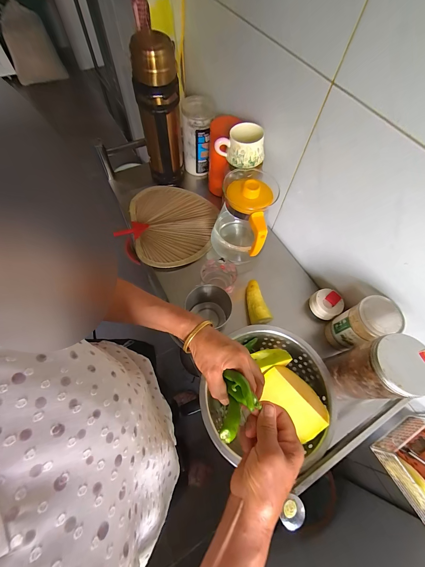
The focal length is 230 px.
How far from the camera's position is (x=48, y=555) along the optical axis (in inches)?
4.80

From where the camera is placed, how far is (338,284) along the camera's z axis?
600 millimetres

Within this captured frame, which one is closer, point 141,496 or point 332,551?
point 141,496

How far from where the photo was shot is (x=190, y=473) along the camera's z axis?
3.501 feet

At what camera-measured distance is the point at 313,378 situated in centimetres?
50.7

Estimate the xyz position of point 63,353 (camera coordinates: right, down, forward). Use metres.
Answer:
(-0.110, 0.052, 0.173)

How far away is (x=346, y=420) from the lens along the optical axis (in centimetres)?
59.5

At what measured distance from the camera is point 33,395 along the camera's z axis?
5.64 inches

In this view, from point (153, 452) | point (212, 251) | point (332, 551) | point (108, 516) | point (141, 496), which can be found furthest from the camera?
point (332, 551)

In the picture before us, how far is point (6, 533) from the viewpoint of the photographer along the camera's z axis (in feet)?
0.37

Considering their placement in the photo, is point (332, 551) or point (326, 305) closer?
point (326, 305)

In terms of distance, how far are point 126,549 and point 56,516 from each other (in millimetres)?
60

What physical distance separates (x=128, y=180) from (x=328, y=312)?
0.79m

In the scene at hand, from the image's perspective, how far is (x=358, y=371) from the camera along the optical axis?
0.42m

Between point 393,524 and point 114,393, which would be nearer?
point 114,393

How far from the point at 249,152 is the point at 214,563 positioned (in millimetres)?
681

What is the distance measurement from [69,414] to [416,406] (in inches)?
29.02

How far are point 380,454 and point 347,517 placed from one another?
0.59 meters

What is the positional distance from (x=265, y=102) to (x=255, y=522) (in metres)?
0.96

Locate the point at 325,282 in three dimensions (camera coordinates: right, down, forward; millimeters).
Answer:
(307, -1, 636)

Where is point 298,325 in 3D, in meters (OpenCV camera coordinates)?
(0.238, 0.117, 0.650)

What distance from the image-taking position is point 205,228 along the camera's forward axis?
0.72 m

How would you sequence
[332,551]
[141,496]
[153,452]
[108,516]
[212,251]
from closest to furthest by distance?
[108,516]
[141,496]
[153,452]
[212,251]
[332,551]
